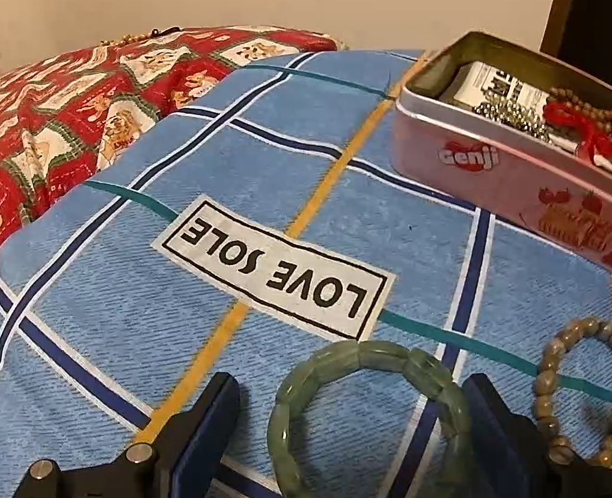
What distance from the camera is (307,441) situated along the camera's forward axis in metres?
0.103

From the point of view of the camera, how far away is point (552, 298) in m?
0.131

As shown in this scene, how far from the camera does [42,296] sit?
12.2cm

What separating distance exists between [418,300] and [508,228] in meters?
0.067

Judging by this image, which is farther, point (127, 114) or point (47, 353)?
point (127, 114)

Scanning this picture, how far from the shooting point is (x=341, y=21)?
1.135m

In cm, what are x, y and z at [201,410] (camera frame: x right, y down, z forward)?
(-2.9, 4.2, 9.0)

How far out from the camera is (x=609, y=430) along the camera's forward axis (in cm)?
9.0

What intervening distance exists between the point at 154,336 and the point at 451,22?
4.223 feet

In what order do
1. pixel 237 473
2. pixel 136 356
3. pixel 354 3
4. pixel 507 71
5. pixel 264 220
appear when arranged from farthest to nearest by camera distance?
1. pixel 354 3
2. pixel 507 71
3. pixel 264 220
4. pixel 136 356
5. pixel 237 473

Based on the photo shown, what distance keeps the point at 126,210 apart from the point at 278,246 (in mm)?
73

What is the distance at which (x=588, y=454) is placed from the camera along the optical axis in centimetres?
8.6

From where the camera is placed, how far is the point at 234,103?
219 millimetres

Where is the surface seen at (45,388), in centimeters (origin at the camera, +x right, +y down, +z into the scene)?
(-9.7, 4.7, 10.3)

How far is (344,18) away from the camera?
3.685 feet

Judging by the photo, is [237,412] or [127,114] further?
[127,114]

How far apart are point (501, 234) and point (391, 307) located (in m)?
0.071

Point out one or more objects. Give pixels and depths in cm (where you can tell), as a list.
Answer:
- pink tin (554, 185): 13.5 cm
- brown-grey beaded bracelet (546, 383)
- white label (279, 276): 14.5 cm
- green jade bracelet (284, 426)
